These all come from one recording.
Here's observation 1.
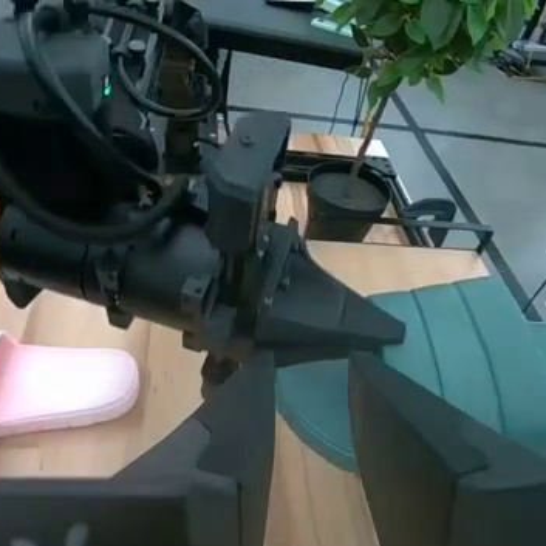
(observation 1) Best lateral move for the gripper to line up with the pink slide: left.
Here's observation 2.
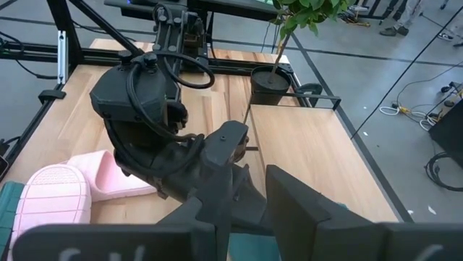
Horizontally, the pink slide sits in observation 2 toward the left.
